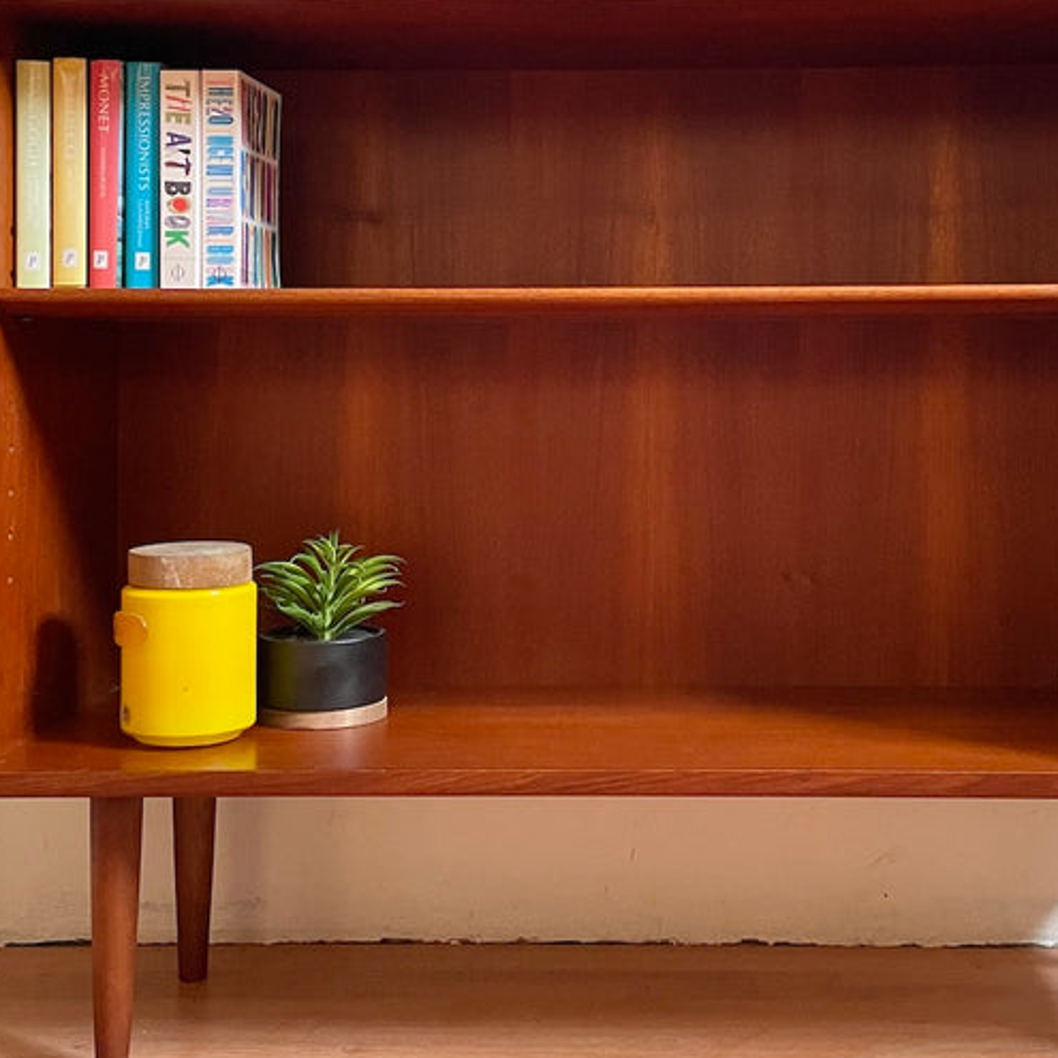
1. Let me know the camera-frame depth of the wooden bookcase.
5 feet
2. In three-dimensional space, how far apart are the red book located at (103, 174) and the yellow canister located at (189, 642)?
1 foot
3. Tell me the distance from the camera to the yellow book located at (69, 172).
5 feet
